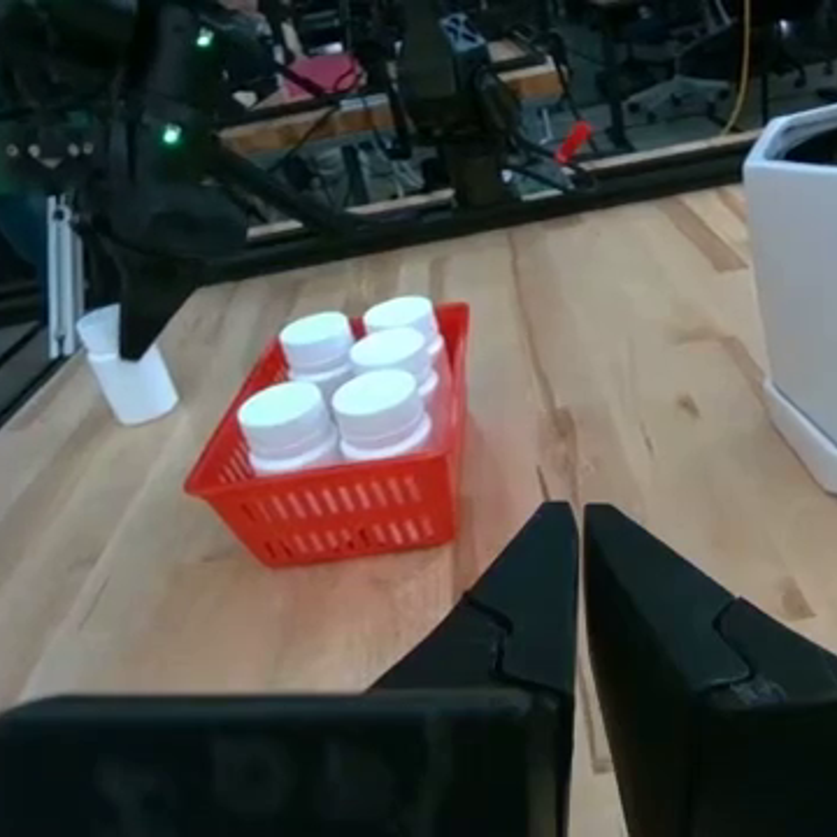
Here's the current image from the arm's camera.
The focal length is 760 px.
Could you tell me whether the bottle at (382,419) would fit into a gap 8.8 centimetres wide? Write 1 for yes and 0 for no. 1
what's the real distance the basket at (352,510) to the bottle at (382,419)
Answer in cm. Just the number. 4
